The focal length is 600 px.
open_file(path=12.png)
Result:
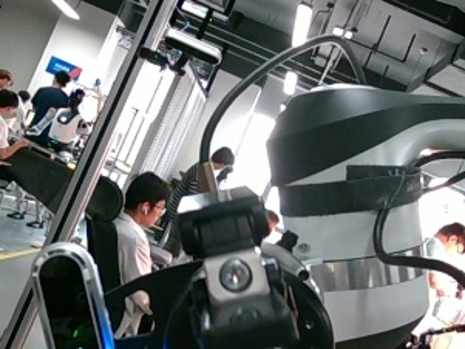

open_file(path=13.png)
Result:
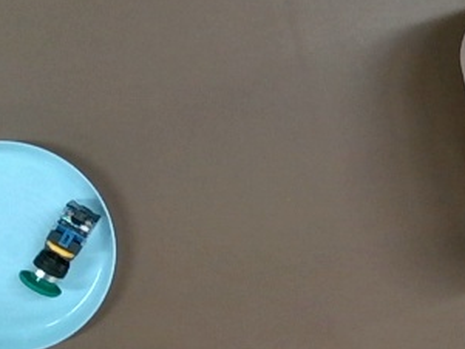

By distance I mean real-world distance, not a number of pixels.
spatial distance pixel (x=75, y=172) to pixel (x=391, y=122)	283 millimeters.
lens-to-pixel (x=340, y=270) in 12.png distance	363 millimeters.
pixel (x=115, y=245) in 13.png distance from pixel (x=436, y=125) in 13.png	308 millimeters.
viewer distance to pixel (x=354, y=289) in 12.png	360 millimeters.
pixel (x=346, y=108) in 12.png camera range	370 millimeters.
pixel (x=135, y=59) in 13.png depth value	523 millimeters.
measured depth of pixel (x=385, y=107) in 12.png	368 millimeters.
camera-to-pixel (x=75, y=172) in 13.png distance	507 millimeters.
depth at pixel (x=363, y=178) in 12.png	365 millimeters.
